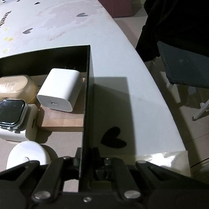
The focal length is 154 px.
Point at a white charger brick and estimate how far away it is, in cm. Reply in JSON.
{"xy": [59, 92], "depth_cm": 16.0}
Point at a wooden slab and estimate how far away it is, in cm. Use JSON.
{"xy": [62, 119], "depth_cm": 17.9}
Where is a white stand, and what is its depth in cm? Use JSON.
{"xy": [17, 133], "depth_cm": 16.2}
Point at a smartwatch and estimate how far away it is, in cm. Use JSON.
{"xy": [9, 112], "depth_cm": 16.3}
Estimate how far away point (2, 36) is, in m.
0.36
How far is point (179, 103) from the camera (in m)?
1.01
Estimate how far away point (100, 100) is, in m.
0.21
